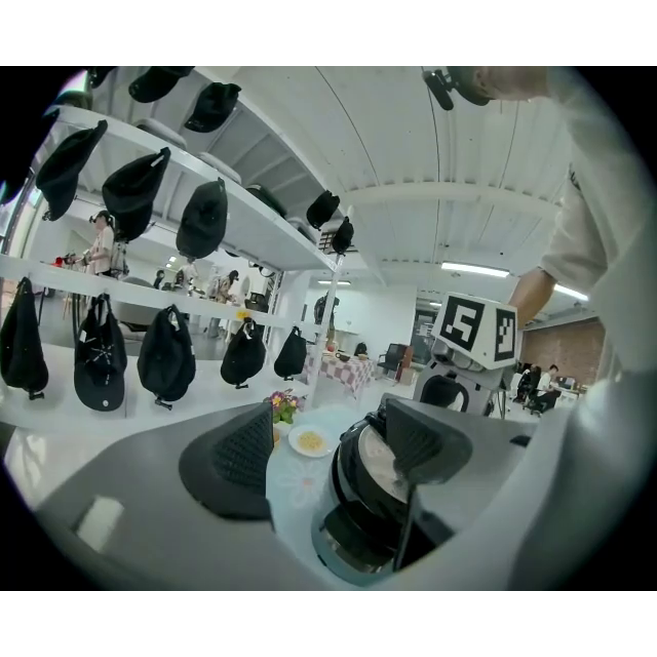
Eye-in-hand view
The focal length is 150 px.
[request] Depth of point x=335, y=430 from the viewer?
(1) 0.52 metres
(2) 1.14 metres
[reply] 1
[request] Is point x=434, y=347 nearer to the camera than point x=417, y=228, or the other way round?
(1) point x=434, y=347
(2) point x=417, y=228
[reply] 1
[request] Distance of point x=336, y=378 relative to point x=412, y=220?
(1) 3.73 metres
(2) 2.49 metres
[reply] 2
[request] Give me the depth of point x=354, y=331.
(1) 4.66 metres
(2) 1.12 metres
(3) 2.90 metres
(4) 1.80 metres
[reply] 1
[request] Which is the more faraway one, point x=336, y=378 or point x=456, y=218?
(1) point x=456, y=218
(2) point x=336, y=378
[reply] 1
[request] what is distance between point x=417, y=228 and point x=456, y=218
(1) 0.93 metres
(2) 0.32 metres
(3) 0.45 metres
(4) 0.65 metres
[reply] 4
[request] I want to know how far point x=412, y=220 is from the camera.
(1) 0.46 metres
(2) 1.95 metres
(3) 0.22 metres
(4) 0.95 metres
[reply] 2
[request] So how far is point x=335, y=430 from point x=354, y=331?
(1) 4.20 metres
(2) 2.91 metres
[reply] 1
